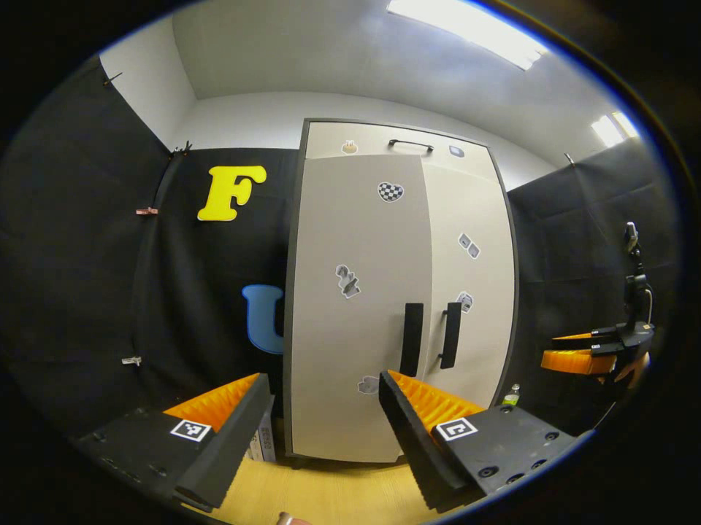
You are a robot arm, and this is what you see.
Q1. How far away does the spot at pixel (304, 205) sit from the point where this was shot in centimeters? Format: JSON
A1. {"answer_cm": 45.2}

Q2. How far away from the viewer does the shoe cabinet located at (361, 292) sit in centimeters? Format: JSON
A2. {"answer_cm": 40.9}

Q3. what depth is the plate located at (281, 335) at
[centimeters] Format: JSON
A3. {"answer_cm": null}

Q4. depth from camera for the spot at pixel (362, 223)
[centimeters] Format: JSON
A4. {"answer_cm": 43.1}

